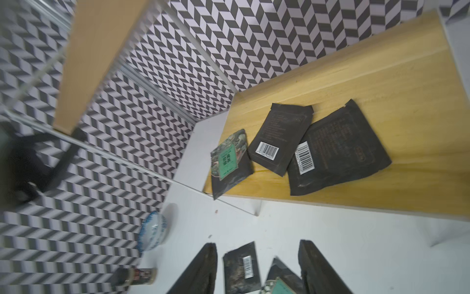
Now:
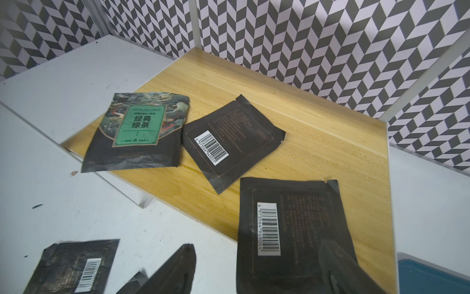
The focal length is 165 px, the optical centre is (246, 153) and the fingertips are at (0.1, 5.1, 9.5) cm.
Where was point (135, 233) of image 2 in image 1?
[261, 234]
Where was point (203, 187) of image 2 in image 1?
[272, 178]
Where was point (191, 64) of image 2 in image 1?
[238, 106]
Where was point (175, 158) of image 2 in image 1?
[250, 169]
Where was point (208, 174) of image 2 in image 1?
[271, 168]
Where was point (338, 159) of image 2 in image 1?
[377, 93]
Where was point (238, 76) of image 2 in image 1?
[267, 90]
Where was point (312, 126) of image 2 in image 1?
[339, 82]
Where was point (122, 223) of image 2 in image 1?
[251, 230]
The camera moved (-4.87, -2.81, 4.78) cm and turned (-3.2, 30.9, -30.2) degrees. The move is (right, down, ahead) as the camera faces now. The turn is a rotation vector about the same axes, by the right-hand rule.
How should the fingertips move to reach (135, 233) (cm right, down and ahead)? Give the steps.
Same point in image 1: (261, 234)
Lens distortion: small, but non-square pixels can throw off triangulation
Estimated depth ~ 25.7 cm
Right of the camera ~ -17.6 cm
Down from the camera ~ 11.7 cm
Offset = (right, down, depth) - fingertips = (-17.6, 11.7, 25.7) - (0.1, 5.1, 9.5) = (-17.7, 6.6, 16.2) cm
Between the fingers? no
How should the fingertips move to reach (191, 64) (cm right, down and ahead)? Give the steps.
Same point in image 1: (238, 106)
Lens distortion: small, but non-square pixels can throw off triangulation
Estimated depth ~ 23.6 cm
Right of the camera ~ -8.0 cm
Down from the camera ~ -12.0 cm
Offset = (right, down, depth) - fingertips = (-8.0, -12.0, 23.6) - (0.1, 5.1, 9.5) = (-8.1, -17.1, 14.1) cm
Between the fingers? no
